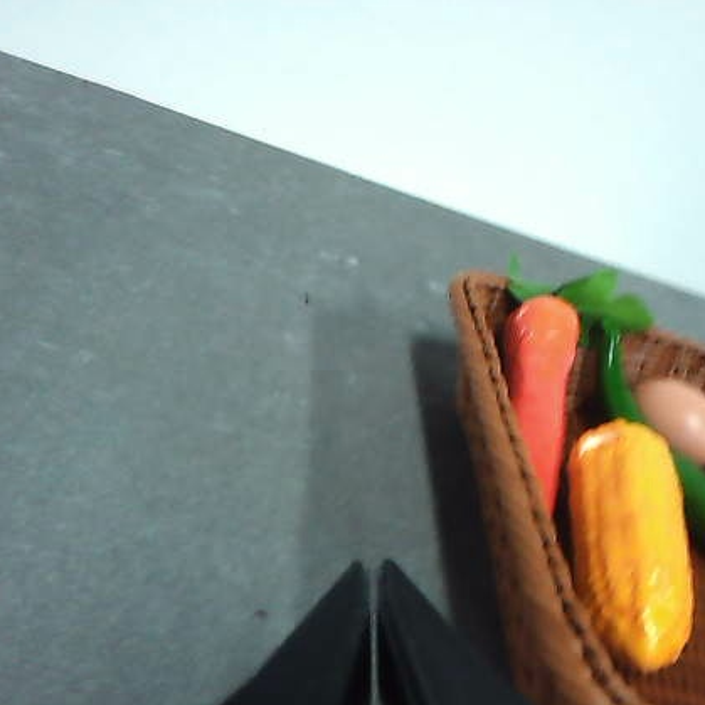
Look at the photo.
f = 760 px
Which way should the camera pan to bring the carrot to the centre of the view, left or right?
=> right
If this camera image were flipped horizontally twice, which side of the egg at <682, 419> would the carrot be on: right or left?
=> left
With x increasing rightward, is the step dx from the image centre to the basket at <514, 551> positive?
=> yes
